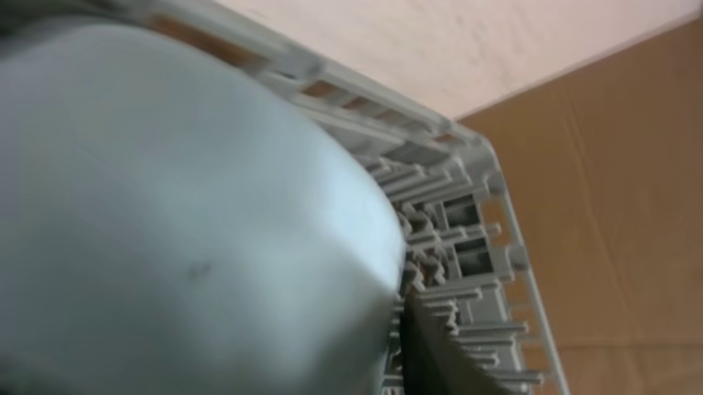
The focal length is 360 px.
(1) Let me know the depth of the surface at x=331, y=123. (in centimetres)
Solution: 27.3
(2) What is the distance between the surface at x=658, y=274 and the surface at x=452, y=32, measured point to point? (in centimetres)
Solution: 42.5
(3) What's the distance to the surface at x=658, y=274 from the camera position? (in centimetres)
Solution: 47.4
(4) Distance of the surface at x=368, y=87 from the lens? (in centimetres)
Solution: 25.8
(5) Could you tell me how far apart the surface at x=415, y=269 and the surface at x=617, y=374 really are? (in centimetres)
Solution: 37.6
